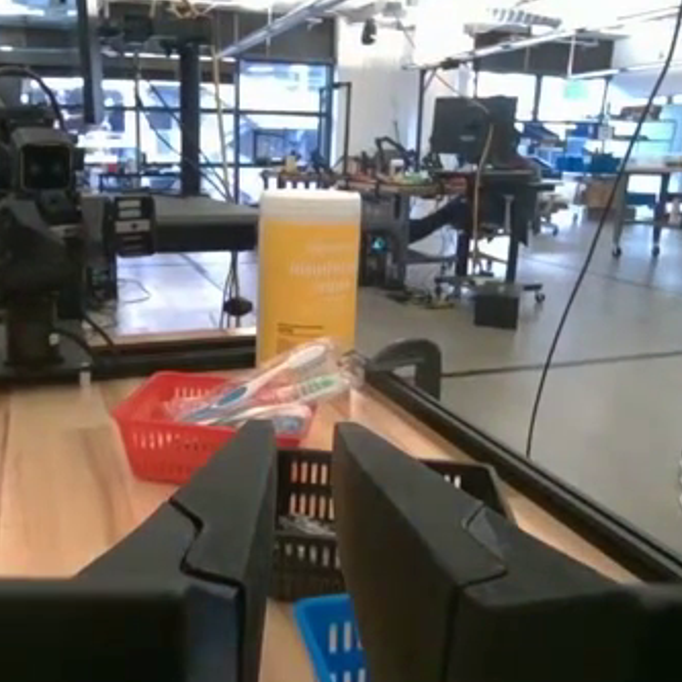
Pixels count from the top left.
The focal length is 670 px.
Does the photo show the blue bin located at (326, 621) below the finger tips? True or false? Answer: true
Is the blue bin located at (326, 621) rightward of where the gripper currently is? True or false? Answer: true
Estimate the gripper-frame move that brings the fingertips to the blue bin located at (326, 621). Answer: 23 mm to the right, 171 mm down, 139 mm forward
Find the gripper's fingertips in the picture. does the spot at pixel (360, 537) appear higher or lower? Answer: lower
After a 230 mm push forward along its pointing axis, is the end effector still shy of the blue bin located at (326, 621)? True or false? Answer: false
